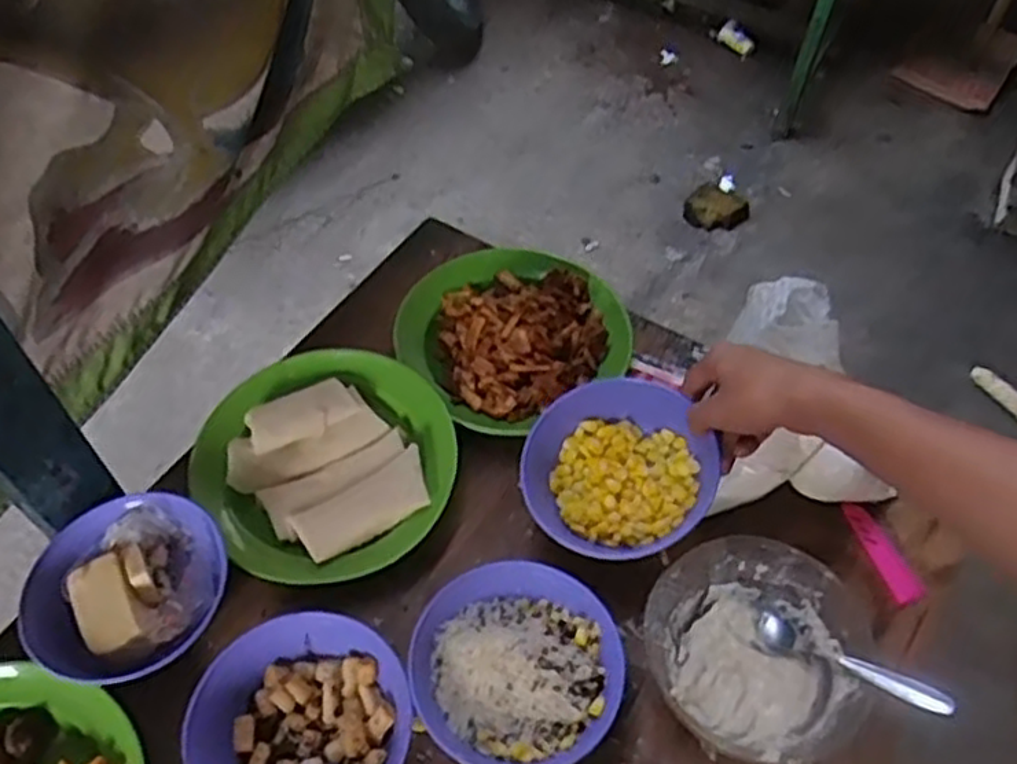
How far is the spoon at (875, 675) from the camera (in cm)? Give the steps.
Edge pixels: (756, 622), (951, 716)
Actual size across the line of sight ≈ 15.1 cm
Size in pixels = √((951 - 756)² + (716 - 622)²) = 216 px
Focal length ≈ 870 px
Distance = focal length × actual size / size in pixels = 870 × 15.1 / 216 = 60.8 cm
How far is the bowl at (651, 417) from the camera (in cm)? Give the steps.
Edge pixels: (519, 469), (721, 469)
Actual size across the line of sight ≈ 16.4 cm
Size in pixels = 721 - 519 = 202 px
Distance = focal length × actual size / size in pixels = 870 × 16.4 / 202 = 70.6 cm
